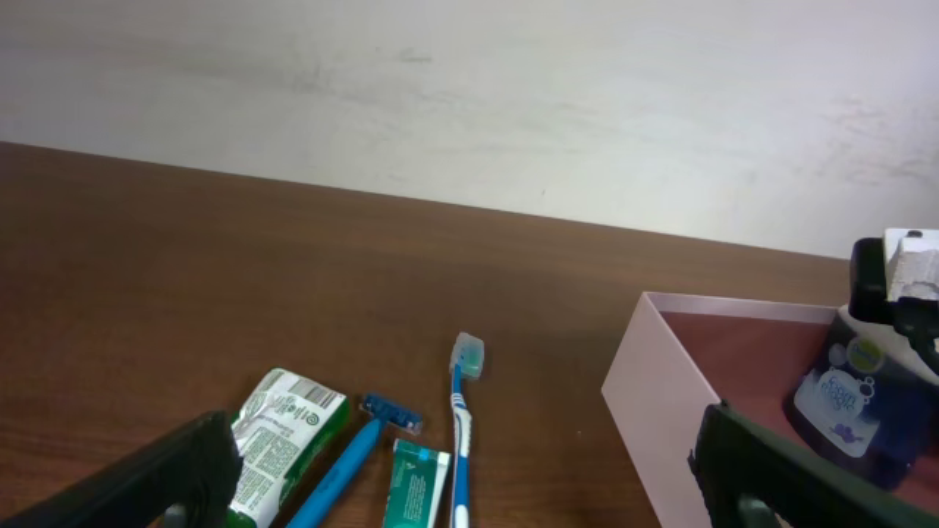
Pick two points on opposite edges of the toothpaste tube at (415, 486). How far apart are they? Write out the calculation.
Physical span ≈ 2.7 cm
Opposite edges: (391, 483), (441, 490)
Span in the image = √((441 − 391)² + (490 − 483)²) = 50 px
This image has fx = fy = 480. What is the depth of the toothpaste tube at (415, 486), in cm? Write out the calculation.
Distance = focal length × physical span / span in the image = 480 × 2.7 / 50 = 25.9 cm
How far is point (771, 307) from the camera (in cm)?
33.4
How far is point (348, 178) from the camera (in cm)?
61.2
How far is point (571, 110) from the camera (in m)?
0.574
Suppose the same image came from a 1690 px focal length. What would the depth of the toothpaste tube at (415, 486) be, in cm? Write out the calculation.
Distance = focal length × physical span / span in the image = 1690 × 2.7 / 50 = 91.3 cm
